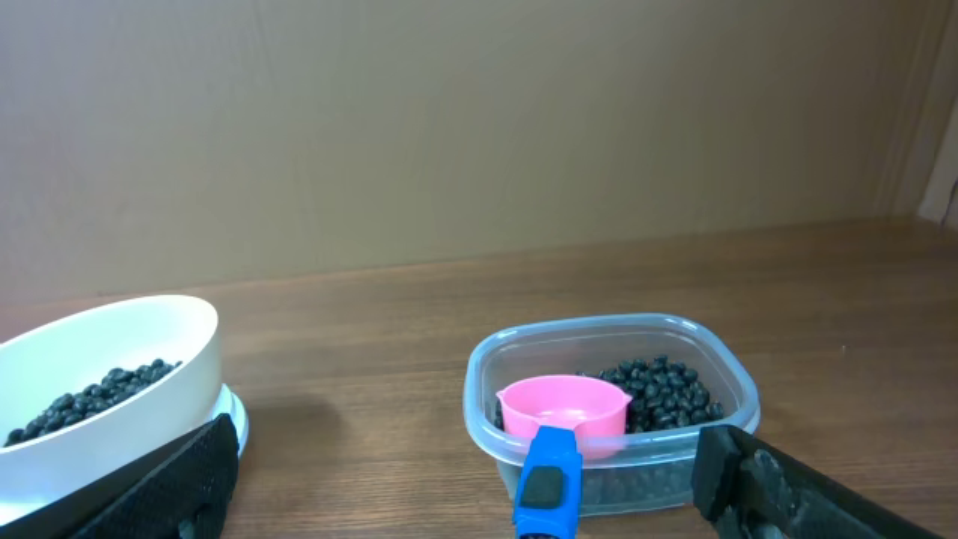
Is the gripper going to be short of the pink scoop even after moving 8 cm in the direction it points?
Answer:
yep
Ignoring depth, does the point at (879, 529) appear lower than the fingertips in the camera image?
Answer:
yep
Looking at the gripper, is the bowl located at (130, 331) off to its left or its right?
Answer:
left
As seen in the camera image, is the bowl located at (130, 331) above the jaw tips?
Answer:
yep
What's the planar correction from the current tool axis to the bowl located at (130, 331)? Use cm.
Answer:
left 27.6, then down 13.4
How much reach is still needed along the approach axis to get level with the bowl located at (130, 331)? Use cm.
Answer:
25.5
